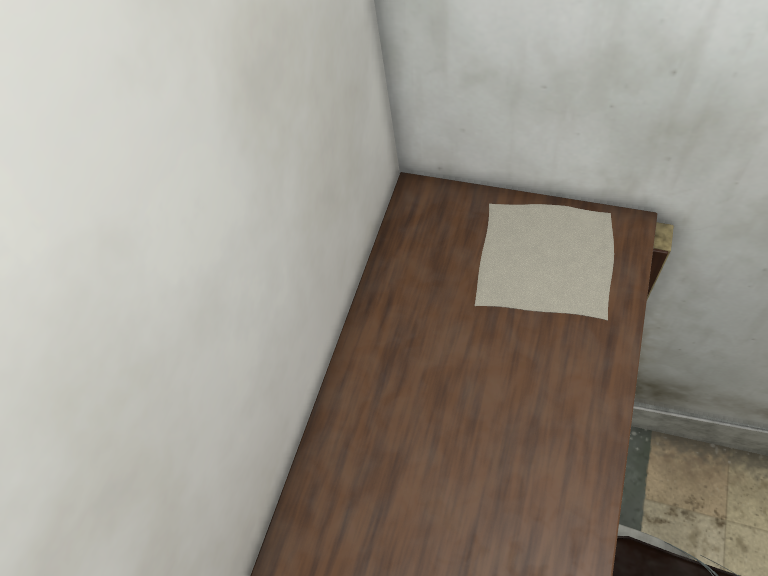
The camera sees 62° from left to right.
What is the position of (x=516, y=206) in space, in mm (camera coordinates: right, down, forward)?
(223, -137, 1068)

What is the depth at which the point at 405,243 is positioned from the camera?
3.475ft

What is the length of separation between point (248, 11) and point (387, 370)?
0.549 metres

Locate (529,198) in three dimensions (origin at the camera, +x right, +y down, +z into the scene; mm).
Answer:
(246, -151, 1075)

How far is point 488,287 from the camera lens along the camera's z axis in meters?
0.997

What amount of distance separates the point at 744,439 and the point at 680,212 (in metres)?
0.931

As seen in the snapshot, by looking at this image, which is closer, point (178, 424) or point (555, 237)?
point (178, 424)

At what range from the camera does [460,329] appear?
96.7 centimetres

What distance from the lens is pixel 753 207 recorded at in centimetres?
96.3

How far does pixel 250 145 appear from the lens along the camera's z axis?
1.994 ft

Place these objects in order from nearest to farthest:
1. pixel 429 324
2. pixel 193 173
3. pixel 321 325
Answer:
pixel 193 173, pixel 321 325, pixel 429 324

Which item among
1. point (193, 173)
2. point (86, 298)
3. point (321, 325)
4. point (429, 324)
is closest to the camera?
point (86, 298)

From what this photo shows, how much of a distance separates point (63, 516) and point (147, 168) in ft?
0.847

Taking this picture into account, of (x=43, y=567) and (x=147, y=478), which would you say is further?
(x=147, y=478)

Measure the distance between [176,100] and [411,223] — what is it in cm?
62.9

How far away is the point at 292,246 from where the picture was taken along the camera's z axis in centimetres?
75.1

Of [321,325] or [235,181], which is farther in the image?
[321,325]

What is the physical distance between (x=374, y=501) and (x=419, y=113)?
58.6 cm

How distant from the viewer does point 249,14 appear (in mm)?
560

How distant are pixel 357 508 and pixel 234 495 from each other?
0.189 meters

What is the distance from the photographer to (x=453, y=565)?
0.802 m

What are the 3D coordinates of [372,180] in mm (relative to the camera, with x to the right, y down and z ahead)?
(-18, -169, 1000)

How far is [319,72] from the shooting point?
28.60 inches
